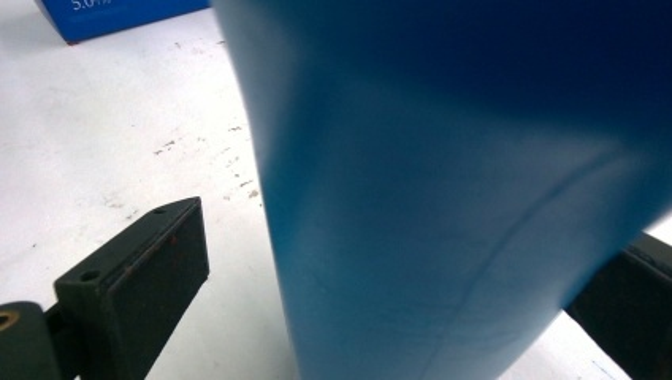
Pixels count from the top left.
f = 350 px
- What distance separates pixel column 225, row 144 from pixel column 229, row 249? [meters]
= 0.083
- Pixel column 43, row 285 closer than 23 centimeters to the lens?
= Yes
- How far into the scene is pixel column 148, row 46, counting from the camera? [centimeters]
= 31.8
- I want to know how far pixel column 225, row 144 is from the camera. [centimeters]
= 23.4
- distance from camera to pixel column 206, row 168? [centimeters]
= 21.8
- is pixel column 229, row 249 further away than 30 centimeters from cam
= No
